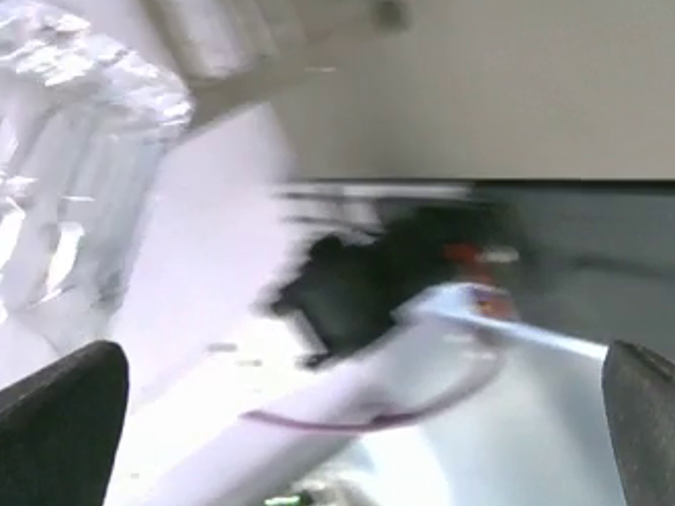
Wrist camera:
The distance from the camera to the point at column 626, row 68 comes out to 398 mm.
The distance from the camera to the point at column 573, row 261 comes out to 514 mm.
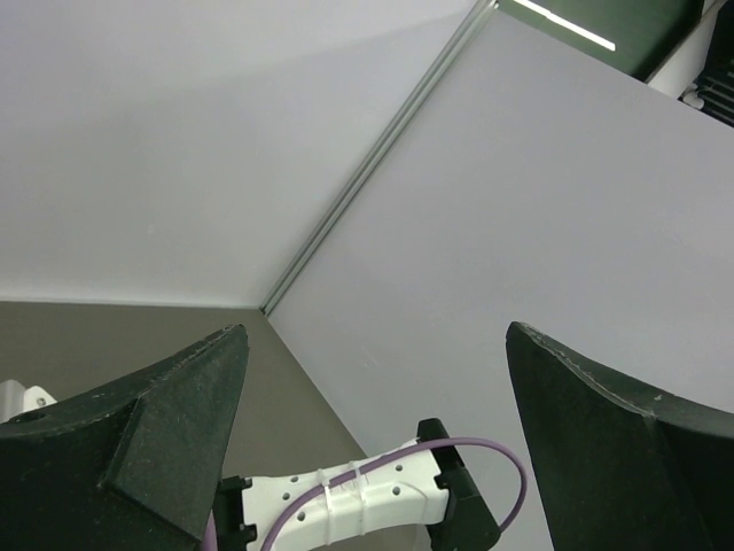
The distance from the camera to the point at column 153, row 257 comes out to 903 mm.
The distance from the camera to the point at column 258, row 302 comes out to 1236 mm.
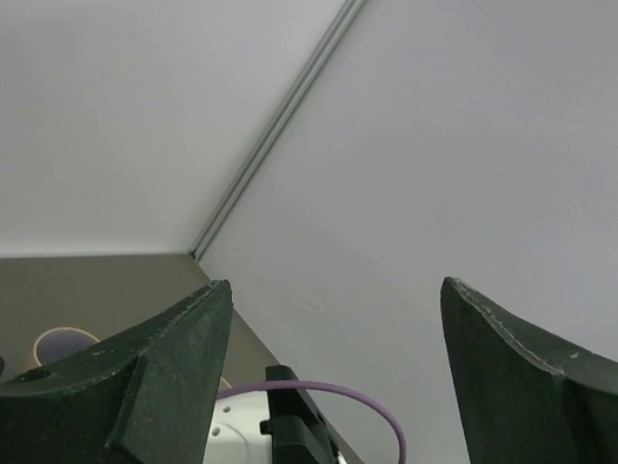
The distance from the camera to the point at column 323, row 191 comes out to 1024 mm.
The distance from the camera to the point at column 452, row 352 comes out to 132 mm.
